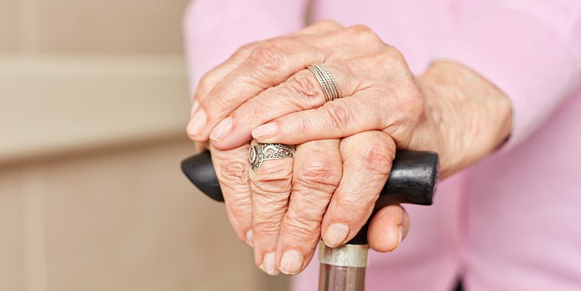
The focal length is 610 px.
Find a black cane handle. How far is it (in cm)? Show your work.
Pixel: (397, 188)
Edges: (187, 177), (436, 183)
Size in the image = √((436 − 187)² + (183 − 177)²) = 249 px
Real size ≈ 11.3 cm
Distance = focal length × real size ÷ size in the image = 610 × 11.3 ÷ 249 = 27.7 cm
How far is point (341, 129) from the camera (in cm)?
28.1
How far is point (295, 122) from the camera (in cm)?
27.5
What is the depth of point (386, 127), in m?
0.294
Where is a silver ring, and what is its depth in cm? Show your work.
Pixel: (268, 153)
Edges: (248, 157), (294, 149)
Size in the image = √((294 − 248)² + (157 − 149)²) = 47 px
Real size ≈ 2.1 cm
Distance = focal length × real size ÷ size in the image = 610 × 2.1 ÷ 47 = 27.3 cm
